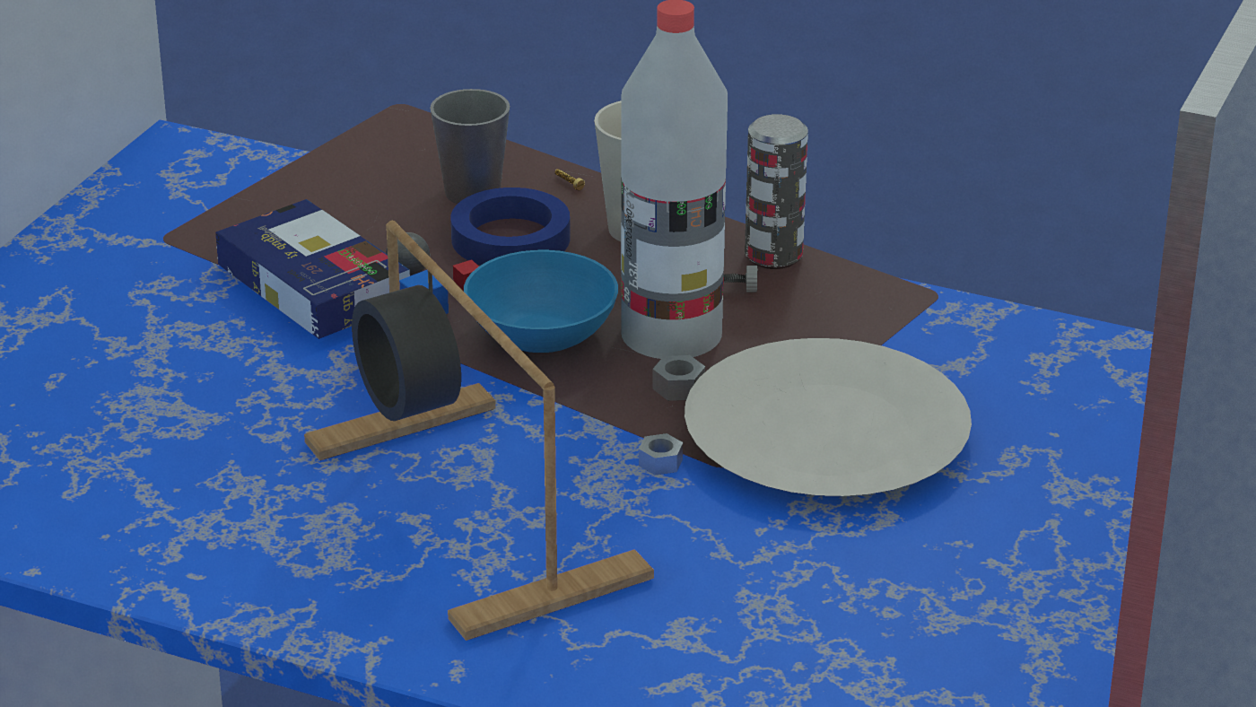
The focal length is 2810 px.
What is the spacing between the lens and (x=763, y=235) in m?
2.520

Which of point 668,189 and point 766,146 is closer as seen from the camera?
point 668,189

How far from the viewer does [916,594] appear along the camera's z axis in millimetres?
2130

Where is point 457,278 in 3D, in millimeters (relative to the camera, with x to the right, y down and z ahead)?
(-153, -67, 2507)

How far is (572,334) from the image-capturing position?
2378 mm

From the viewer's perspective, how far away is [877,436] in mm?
2304

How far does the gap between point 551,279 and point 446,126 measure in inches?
8.17

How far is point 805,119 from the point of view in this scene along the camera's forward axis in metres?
4.452

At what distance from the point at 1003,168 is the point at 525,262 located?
77.56 inches

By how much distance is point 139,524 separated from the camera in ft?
7.234

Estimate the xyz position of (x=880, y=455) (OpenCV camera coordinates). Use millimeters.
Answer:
(205, 83, 2281)

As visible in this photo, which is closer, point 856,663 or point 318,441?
point 856,663

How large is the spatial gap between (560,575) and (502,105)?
64.3 cm

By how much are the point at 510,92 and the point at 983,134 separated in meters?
0.762

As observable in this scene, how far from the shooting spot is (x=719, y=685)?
6.683 ft

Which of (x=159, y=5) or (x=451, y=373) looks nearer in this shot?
(x=451, y=373)

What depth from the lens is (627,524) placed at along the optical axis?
2206 mm
